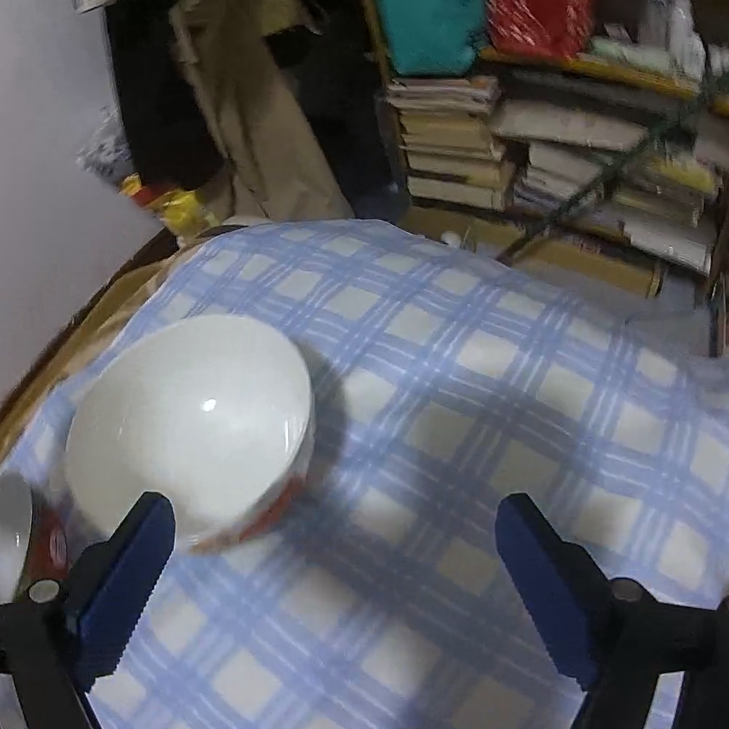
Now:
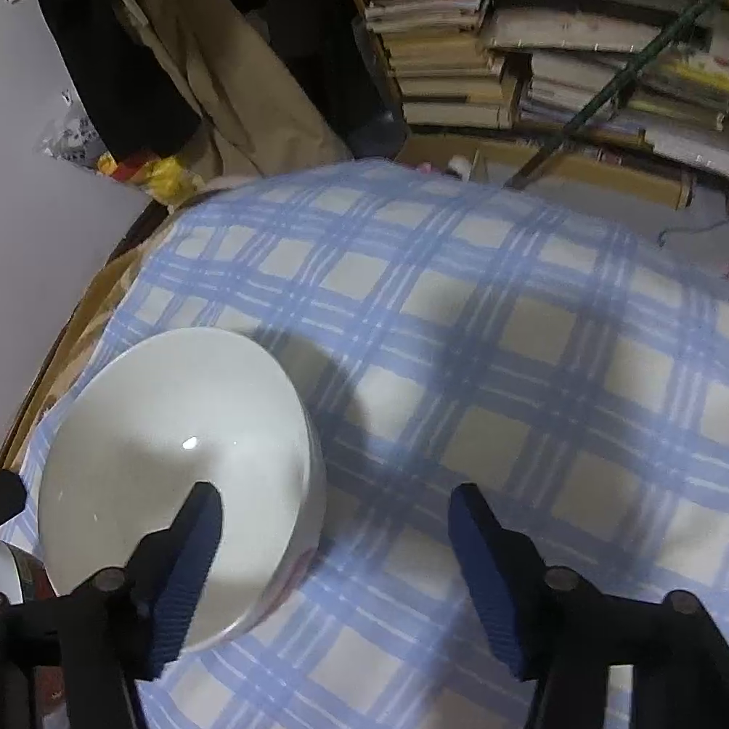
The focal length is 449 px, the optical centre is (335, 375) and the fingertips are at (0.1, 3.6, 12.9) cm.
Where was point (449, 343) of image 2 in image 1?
[418, 357]
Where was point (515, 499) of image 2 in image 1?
[458, 471]
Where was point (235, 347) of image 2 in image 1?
[263, 332]
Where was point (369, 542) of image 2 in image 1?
[340, 498]
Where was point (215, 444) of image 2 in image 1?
[226, 410]
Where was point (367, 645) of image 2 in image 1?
[331, 579]
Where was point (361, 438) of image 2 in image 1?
[342, 420]
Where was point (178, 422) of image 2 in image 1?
[200, 390]
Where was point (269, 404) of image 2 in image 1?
[282, 381]
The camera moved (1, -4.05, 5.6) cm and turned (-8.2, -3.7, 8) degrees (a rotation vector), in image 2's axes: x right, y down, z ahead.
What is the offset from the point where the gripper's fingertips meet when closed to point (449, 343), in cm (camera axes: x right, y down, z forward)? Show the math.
Match in image 1: (418, 357)
Lens distortion: small
Corrected for the turn = (418, 357) rotated by (8.2, 3.7, -8) degrees = (442, 277)
Shift in y = 277 − 343 = -66 px
Pixels from centre = 277 − 375 = -98 px
Depth = (focal length × move down − pixels from centre × move ahead) / shift = (449 × (-4.05) − (-98) × 5.6) / (-66) = (-1818.45 − (-548.8)) / (-66) = -1269.65 / (-66) = 19.2 cm
Right of the camera = (x − centre x) × depth / focal length = (449 − 335) × 19.2 / 449 = 4.9 cm
Down from the camera = (y − centre y) × depth / focal length = (343 − 375) × 19.2 / 449 = -1.4 cm
From the fingertips = (right, down, depth) − fingertips = (4.9, -1.4, 19.2) − (0.1, 3.6, 12.9) = (4.8, -5.0, 6.3) cm
Would the fingertips close on that exact spot? no
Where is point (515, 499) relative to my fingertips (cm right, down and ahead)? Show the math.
Match in image 1: (458, 471)
Lens distortion: large, but it mostly cancels out here
Corrected for the turn = (458, 471) rotated by (8.2, 3.7, -8) degrees = (495, 387)
Shift in y = 387 − 499 = -112 px
Pixels from centre = 387 − 375 = 12 px
Depth = (focal length × move down − pixels from centre × move ahead) / shift = (449 × (-4.05) − 12 × 5.6) / (-112) = (-1818.45 − 67.2) / (-112) = -1885.65 / (-112) = 16.8 cm
Right of the camera ≈ 7.4 cm
Down from the camera ≈ 5.1 cm
From the fingertips = (right, down, depth) − fingertips = (7.4, 5.1, 16.8) − (0.1, 3.6, 12.9) = (7.3, 1.5, 3.9) cm
Would the fingertips close on that exact spot? no
